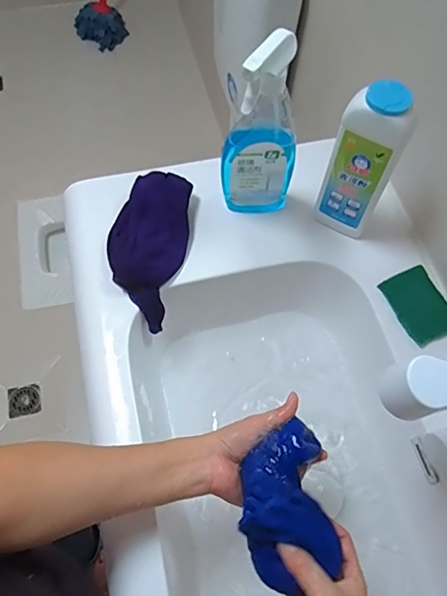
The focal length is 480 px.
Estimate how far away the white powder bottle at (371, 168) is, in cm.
58.7
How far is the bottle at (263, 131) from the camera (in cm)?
57.9
